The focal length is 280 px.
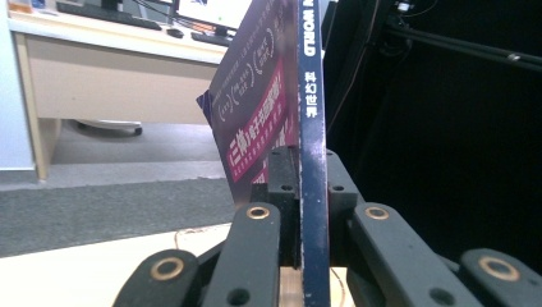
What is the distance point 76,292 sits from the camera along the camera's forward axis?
1.175 ft

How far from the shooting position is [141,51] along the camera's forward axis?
1231 millimetres

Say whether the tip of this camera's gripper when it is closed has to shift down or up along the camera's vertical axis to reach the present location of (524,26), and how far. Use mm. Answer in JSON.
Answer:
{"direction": "up", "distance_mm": 438}

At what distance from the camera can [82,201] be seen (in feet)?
4.22

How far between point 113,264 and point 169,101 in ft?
3.74

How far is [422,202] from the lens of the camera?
4.409 feet

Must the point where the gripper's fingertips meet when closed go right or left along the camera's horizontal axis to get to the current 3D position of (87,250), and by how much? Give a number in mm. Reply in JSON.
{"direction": "left", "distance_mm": 286}

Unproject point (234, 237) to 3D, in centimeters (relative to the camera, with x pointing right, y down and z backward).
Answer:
(-0.9, 1.9, -6.4)

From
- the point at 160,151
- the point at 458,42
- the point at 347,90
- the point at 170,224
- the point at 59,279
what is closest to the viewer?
the point at 59,279

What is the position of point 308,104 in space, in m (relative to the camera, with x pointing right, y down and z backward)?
(0.011, -0.014, -0.080)

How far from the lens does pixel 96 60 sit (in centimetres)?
118.5

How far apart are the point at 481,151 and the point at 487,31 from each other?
456mm

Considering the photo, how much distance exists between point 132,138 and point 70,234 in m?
0.85

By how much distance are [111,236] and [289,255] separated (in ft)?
4.35

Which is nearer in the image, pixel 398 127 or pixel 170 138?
pixel 398 127

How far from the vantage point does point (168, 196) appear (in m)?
1.48

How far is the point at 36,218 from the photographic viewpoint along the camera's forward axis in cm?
114.7

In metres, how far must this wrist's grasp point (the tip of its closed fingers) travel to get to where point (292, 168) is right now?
0.02

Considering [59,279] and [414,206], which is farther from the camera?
[414,206]

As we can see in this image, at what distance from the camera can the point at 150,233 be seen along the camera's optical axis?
123.8 cm

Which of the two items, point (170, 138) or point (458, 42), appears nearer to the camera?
point (458, 42)

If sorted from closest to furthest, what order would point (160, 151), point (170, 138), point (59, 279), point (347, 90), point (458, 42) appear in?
point (59, 279) → point (458, 42) → point (347, 90) → point (160, 151) → point (170, 138)

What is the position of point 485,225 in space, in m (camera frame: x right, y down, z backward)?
(0.861, 0.290, -1.107)

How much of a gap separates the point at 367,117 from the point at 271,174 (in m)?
1.60

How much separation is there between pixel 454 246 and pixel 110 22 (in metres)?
1.89

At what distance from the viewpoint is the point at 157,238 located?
1.526 feet

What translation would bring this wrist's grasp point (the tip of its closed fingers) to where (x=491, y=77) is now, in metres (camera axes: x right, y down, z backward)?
(0.838, -0.301, -0.944)
